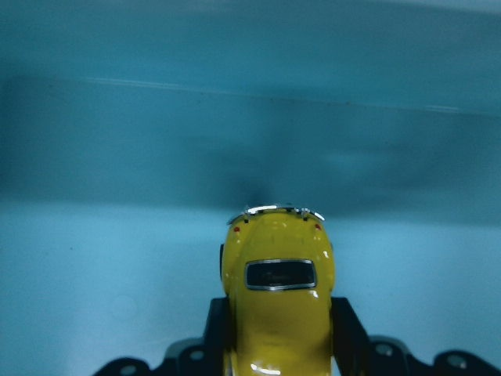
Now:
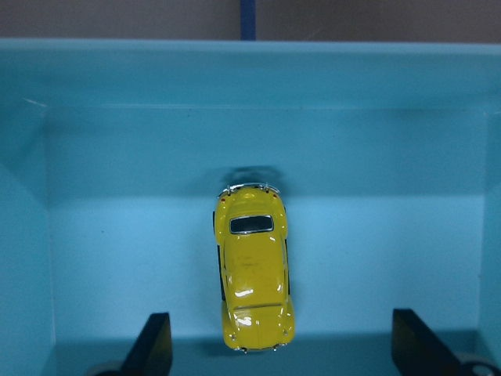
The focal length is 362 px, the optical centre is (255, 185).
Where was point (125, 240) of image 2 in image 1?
[101, 262]
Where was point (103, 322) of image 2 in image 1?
[64, 369]
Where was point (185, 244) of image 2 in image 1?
[181, 271]
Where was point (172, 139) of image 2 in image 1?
[174, 131]
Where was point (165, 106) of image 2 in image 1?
[168, 87]
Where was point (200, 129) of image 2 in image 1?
[212, 121]
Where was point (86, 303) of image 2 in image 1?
[42, 343]
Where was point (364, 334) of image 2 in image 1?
out of view
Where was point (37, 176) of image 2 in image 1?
out of view
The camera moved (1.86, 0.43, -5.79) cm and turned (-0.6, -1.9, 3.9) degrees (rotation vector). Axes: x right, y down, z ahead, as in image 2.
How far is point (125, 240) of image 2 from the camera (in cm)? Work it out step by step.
In image 1: (101, 262)
Lens distortion: small
With the camera's turn undone = (101, 262) rotated by (0.6, 1.9, -3.9) degrees = (121, 267)
Shift in y = 267 - 240 = 27 px
Pixels from centre = 267 - 185 = 82 px
Depth = (focal length * move down - pixels from centre * move ahead) / shift = (362 * 0.43 - 82 * (-5.79)) / 27 = (155.66 - (-474.78)) / 27 = 630.44 / 27 = 23.3 cm
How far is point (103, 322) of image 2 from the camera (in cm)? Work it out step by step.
In image 1: (64, 369)
Lens distortion: small
With the camera's turn undone = (64, 369) rotated by (0.6, 1.9, -3.9) degrees = (92, 373)
Shift in y = 373 - 322 = 51 px
Pixels from centre = 373 - 185 = 188 px
Depth = (focal length * move down - pixels from centre * move ahead) / shift = (362 * 0.43 - 188 * (-5.79)) / 51 = (155.66 - (-1088.52)) / 51 = 1244.18 / 51 = 24.4 cm
